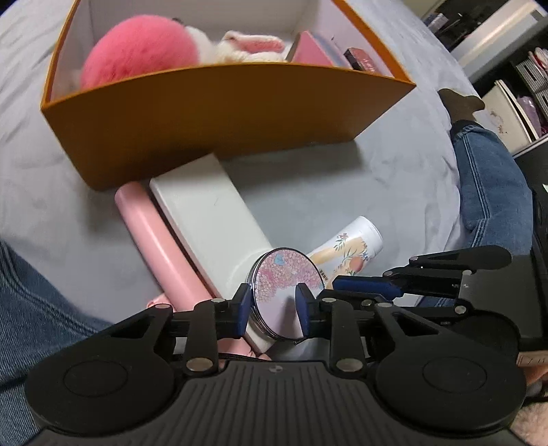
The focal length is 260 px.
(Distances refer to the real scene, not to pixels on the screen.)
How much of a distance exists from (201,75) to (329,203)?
178mm

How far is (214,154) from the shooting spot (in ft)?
0.69

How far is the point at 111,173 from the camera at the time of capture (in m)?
0.16

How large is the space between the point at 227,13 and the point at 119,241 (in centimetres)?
30.6

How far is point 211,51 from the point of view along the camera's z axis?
17.3 centimetres

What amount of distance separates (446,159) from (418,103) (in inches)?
5.00

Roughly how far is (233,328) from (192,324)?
0.02 m

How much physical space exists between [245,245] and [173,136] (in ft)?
0.31

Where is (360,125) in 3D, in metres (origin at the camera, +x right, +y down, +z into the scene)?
(0.089, -0.113, 0.256)

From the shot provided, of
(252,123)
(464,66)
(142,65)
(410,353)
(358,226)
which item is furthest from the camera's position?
(464,66)

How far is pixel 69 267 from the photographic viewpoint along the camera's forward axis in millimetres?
153

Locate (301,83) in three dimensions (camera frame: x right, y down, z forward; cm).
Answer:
(1.5, -9.8, 15.4)

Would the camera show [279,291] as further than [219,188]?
No

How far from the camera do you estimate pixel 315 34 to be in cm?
18.3

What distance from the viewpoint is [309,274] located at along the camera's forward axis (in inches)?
6.60

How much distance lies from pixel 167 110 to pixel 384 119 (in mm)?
314

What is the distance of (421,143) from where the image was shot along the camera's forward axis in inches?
14.02

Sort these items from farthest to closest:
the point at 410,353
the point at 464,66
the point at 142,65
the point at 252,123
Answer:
the point at 464,66 > the point at 252,123 > the point at 142,65 > the point at 410,353

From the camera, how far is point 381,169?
0.978 feet

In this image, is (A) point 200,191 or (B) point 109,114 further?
(A) point 200,191

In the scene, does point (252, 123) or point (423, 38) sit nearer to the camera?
point (252, 123)

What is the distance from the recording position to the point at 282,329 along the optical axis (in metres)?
0.15

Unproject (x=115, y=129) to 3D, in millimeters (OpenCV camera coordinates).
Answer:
(-99, -59, 122)
